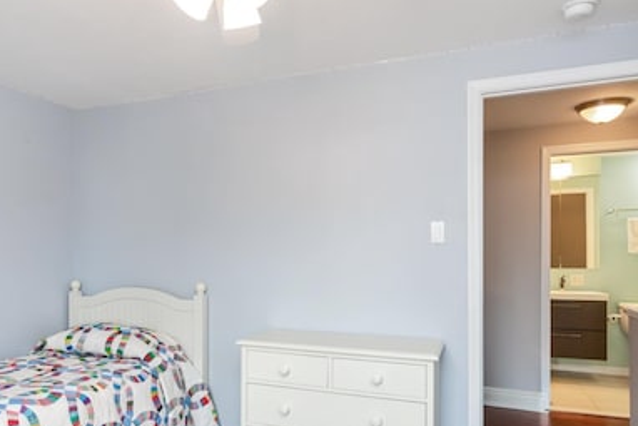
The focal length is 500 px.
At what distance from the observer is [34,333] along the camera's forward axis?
9.80 feet

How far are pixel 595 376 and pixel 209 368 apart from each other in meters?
4.28

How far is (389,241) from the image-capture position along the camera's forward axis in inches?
109

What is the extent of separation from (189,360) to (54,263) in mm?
1167

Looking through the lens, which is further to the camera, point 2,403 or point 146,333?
point 146,333

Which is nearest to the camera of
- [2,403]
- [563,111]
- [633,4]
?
[2,403]

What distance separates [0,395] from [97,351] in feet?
2.62

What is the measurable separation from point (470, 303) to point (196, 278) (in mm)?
1629

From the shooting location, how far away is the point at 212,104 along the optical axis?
3157 millimetres

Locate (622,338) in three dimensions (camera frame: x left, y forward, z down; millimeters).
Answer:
(-3097, 5419, 1322)

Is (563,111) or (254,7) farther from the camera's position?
(563,111)

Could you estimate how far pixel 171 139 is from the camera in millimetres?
3236

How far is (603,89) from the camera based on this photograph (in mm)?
3424

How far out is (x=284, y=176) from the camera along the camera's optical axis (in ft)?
9.76

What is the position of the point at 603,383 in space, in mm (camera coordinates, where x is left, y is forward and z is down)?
(-2758, 5074, 1692)

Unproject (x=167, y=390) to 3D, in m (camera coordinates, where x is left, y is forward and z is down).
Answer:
(0.85, 2.64, 0.99)

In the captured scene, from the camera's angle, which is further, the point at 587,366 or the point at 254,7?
the point at 587,366

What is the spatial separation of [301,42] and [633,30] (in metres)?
1.52

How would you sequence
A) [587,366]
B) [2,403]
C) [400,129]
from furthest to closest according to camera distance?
1. [587,366]
2. [400,129]
3. [2,403]

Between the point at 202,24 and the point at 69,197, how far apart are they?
178 cm

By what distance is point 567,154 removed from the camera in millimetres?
4344

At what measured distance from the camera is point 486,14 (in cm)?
235

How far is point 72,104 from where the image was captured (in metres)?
3.36
